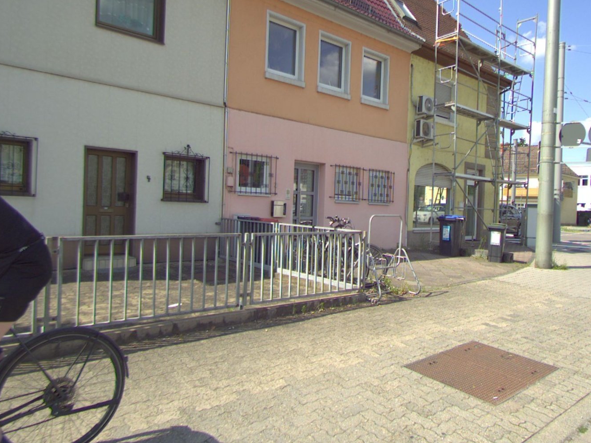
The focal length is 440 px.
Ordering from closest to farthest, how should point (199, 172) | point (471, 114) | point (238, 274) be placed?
point (238, 274)
point (199, 172)
point (471, 114)

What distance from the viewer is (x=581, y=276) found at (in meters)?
8.79

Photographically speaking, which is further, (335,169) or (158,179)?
(335,169)

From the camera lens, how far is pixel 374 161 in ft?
41.1

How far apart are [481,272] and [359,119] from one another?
5.42m

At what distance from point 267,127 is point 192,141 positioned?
1933 mm

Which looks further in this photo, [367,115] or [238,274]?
[367,115]

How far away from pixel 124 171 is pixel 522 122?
13.5 meters

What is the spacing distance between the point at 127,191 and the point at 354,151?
607 cm

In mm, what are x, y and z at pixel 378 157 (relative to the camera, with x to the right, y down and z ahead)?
(2437, -1794, 12691)

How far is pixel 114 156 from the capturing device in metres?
8.53

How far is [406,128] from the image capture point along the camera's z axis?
13.5 m

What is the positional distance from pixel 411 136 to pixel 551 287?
7.11 metres

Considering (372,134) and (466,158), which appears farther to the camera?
(466,158)

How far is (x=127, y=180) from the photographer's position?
865cm

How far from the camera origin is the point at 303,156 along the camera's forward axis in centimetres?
1098

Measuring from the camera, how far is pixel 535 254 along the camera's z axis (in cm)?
1226

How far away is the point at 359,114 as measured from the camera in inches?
479

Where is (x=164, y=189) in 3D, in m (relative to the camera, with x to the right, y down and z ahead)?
(-2.70, -0.64, 9.25)

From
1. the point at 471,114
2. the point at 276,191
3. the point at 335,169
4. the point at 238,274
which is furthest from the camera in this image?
the point at 471,114

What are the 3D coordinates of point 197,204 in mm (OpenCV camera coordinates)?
(-2030, -349, 9259)

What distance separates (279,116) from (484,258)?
616cm

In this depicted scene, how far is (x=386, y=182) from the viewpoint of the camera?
13086 mm
